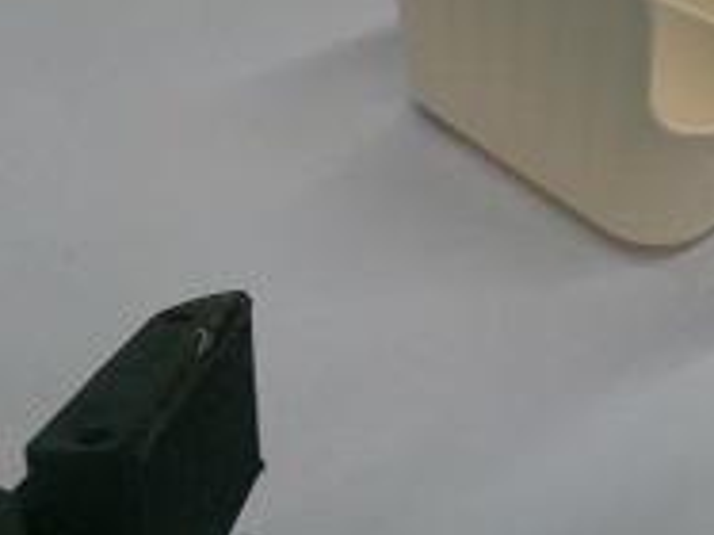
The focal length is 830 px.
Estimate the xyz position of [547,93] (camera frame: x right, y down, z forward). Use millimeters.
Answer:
(55, -50, 236)

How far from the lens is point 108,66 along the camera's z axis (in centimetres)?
34.7

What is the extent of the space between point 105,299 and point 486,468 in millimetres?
123

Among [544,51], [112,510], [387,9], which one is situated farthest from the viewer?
[387,9]

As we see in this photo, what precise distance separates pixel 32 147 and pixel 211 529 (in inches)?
10.00

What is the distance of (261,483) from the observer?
19.8cm

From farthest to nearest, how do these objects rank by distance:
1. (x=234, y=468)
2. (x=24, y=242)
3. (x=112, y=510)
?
(x=24, y=242) > (x=234, y=468) > (x=112, y=510)

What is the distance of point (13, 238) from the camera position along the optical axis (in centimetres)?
27.2

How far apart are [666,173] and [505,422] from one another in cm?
8.1

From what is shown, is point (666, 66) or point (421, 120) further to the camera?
point (421, 120)

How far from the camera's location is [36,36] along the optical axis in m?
0.371

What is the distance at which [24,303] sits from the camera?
24.9cm

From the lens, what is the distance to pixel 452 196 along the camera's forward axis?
272mm

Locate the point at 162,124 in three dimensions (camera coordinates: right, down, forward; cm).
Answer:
(-7.1, -5.2, 31.4)

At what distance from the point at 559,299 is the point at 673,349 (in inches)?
1.38

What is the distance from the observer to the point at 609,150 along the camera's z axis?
0.226 metres

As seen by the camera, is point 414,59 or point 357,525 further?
point 414,59

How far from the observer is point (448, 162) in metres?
0.286

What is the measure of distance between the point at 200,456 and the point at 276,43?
29.3 centimetres

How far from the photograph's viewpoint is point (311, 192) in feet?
0.913

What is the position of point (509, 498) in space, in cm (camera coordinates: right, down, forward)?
(3.6, 5.4, 18.9)

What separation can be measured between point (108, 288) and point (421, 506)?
11.8cm

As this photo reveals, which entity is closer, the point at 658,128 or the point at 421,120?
the point at 658,128
